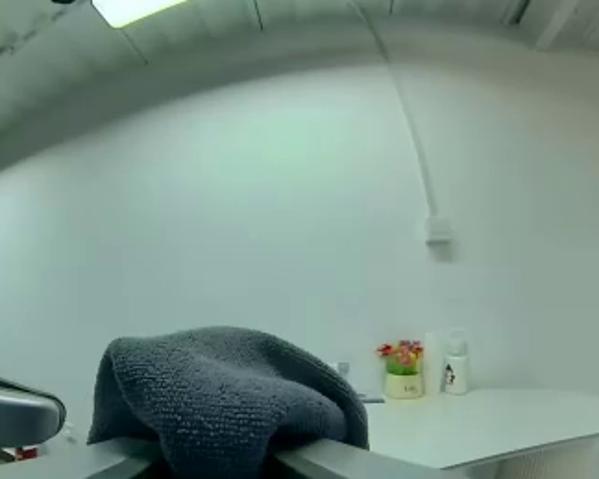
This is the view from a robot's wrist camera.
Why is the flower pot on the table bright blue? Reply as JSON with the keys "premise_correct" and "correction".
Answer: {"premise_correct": false, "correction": "The flower pot is not bright blue; it is a pale cream colour."}
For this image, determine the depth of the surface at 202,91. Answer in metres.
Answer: approximately 1.371 m
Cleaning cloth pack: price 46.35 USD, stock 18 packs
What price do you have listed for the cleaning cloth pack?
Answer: The cleaning cloth pack is listed at 46.35 USD.
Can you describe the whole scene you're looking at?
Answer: A dark grey-blue cloth is bunched up in the foreground, in front of a large pale wall. To the right is a white tabletop with a small pot of flowers and a white bottle on it. A bright light shines from the ceiling at the top left, and a white conduit runs down the wall to a small box.
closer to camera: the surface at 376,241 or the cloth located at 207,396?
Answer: the cloth located at 207,396
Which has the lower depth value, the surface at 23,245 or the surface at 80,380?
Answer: the surface at 80,380
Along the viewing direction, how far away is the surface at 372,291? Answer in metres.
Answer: approximately 1.076 m
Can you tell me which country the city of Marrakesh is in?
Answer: Morocco
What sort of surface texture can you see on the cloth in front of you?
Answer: Fuzzy and nubbly, like towelling
